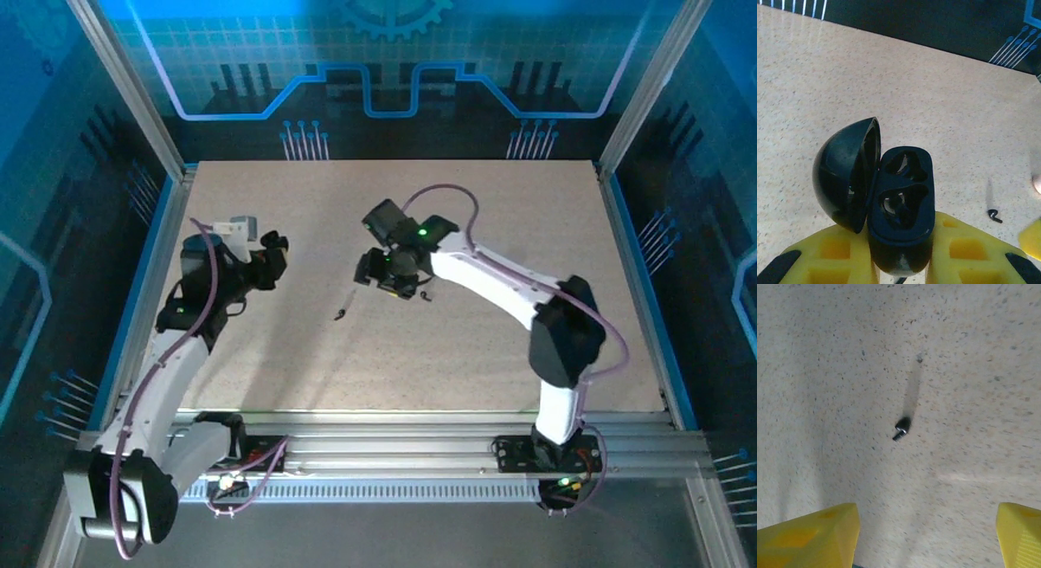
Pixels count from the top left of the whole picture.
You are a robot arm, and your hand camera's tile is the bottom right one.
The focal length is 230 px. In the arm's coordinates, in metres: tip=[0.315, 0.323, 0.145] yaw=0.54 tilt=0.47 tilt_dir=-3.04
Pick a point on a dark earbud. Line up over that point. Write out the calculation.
Dark earbud: pixel (901, 428)
Where the gripper would land: (987, 431)
Error right in the picture: about -0.081 m
Error up in the picture: about -0.001 m
Picture right, in the arm's axes = (cos(yaw), sin(yaw)) = (cos(0.54), sin(0.54)) = (0.858, 0.514)
Picture up, in the arm's axes = (-sin(yaw), cos(yaw)) = (-0.514, 0.858)
Move = error right * picture right + error up * picture up = -0.081 * (0.858, 0.514) + (-0.001) * (-0.514, 0.858) = (-0.069, -0.042) m
Goal = tip + move = (0.315, 0.323) + (-0.069, -0.042) = (0.246, 0.281) m
Distance to move = sqrt((-0.069)^2 + (-0.042)^2) = 0.081 m
Already lined up (within 0.02 m)? 0.081 >= 0.02, so no
